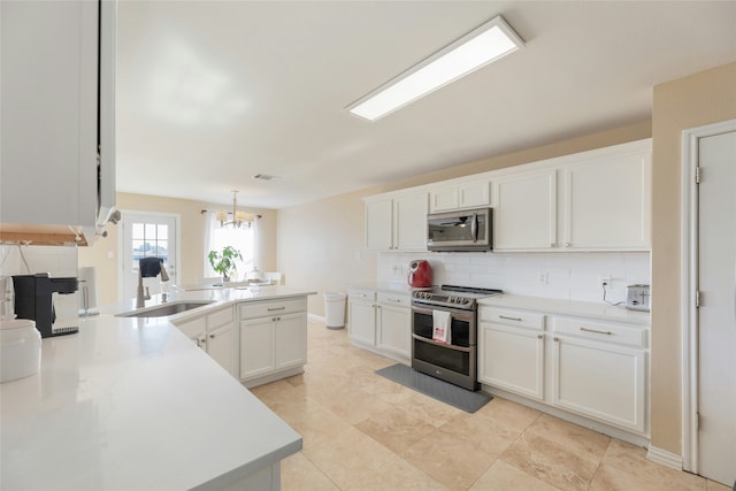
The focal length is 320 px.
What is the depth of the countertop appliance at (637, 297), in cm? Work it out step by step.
Endpoints: (637, 284), (637, 310)
Actual size ≈ 19.6 cm
Size in pixels = 310 − 284 = 26 px
Distance = focal length × actual size ÷ size in pixels = 320 × 19.6 ÷ 26 = 241.2 cm
